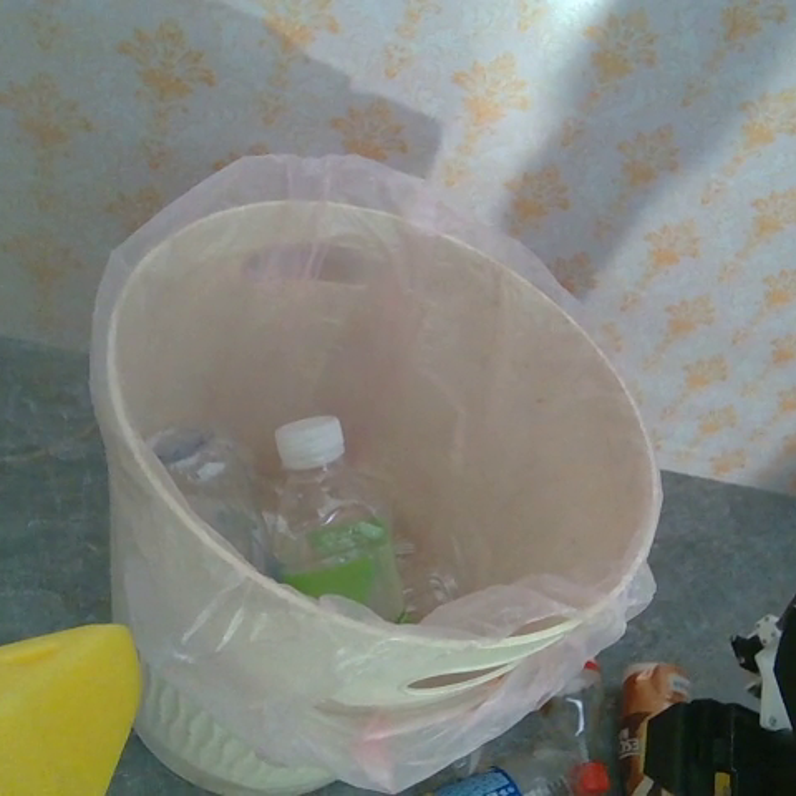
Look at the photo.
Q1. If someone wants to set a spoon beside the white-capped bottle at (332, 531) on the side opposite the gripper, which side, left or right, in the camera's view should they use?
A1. left

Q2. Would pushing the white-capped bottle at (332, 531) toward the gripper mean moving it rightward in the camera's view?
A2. yes

